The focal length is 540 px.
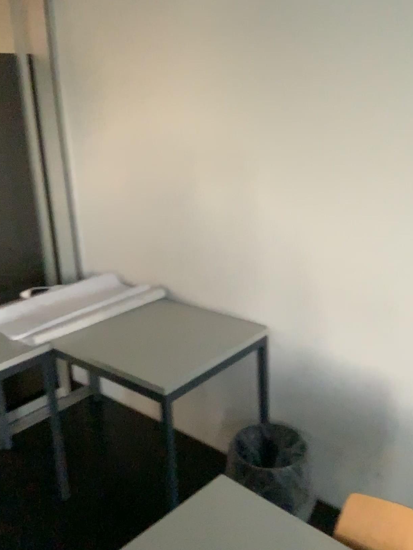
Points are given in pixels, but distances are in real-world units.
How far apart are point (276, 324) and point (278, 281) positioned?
18cm

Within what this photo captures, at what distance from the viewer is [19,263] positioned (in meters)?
2.95

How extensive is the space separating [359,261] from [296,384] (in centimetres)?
61

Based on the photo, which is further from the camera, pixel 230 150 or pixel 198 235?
pixel 198 235

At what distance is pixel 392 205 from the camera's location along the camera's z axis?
1734mm

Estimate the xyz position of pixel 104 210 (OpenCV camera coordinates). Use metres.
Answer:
(-0.51, -0.33, 2.73)

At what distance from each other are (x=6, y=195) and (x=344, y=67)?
1.86 m

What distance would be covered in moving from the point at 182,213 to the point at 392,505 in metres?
1.51

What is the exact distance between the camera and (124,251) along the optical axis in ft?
8.88

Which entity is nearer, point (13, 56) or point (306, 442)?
point (306, 442)

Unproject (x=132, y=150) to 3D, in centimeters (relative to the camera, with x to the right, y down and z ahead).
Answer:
(-34, -58, 249)

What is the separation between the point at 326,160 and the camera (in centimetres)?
185

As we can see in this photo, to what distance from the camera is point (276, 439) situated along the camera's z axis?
88.8 inches

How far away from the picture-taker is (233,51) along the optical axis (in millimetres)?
1980

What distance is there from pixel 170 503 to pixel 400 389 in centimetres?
100

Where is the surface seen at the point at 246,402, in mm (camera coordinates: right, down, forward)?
(176, 567, 2430)

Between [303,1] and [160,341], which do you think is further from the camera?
[160,341]

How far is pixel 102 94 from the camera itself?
8.28 feet

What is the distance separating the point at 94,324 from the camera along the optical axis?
2.26m

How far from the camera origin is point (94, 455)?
8.57 ft

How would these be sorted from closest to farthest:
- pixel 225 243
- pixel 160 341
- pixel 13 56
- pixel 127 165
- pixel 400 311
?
pixel 400 311, pixel 160 341, pixel 225 243, pixel 127 165, pixel 13 56

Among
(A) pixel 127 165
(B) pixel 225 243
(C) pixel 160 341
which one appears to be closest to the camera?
(C) pixel 160 341

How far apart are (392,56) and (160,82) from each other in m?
1.01
